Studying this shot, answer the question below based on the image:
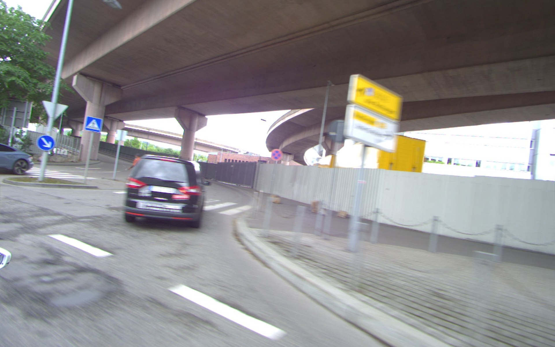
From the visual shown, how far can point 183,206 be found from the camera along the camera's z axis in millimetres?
6447

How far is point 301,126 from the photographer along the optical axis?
2094 inches

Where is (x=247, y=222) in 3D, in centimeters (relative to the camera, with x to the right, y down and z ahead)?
(-93, 118, 858)

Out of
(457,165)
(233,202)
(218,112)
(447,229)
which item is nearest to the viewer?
(447,229)

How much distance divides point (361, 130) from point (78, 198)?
9.22 meters

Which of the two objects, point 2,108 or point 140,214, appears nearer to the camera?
point 140,214

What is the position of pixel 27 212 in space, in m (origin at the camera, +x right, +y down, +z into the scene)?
(-5.75, 0.69, 6.52)

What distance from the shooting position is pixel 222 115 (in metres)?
45.9

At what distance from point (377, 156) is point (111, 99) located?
3666 cm

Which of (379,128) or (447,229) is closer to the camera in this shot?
(379,128)

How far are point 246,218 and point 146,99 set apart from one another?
5348 centimetres

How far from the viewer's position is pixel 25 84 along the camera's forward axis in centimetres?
2366

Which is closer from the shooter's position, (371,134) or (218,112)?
(371,134)

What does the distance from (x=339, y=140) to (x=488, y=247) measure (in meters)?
7.34

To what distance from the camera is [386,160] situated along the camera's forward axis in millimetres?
15173

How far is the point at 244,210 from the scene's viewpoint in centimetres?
1239

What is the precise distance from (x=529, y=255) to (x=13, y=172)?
20776 millimetres

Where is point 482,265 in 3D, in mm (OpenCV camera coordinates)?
(4671, 1851, 6553)

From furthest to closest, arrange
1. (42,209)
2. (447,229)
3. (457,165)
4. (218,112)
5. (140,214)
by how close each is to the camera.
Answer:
(457,165) → (218,112) → (447,229) → (42,209) → (140,214)

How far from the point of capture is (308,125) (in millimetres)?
51254

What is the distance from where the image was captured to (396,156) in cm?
1515

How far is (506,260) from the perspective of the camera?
7.78 metres

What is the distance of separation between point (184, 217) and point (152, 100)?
53.0m
